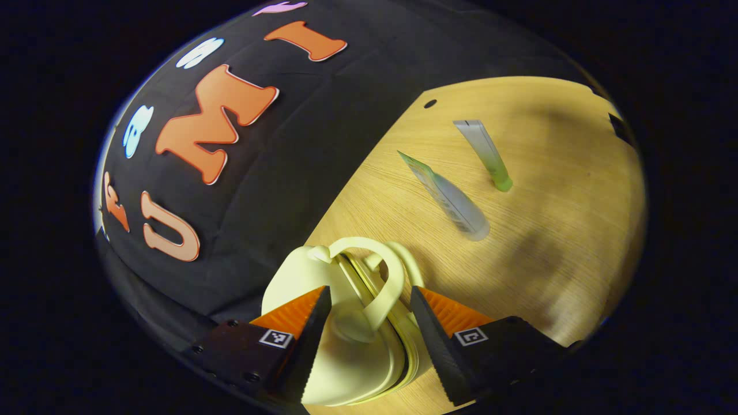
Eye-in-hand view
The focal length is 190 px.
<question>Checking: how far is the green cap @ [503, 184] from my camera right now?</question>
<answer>19.9 centimeters</answer>
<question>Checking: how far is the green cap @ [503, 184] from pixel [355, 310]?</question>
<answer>24.6 centimeters</answer>
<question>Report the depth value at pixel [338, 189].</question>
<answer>63.7 centimeters</answer>
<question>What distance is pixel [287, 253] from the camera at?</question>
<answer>62.2 centimeters</answer>
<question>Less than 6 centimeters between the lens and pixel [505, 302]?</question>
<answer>No</answer>
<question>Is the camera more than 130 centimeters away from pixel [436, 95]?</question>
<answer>No</answer>
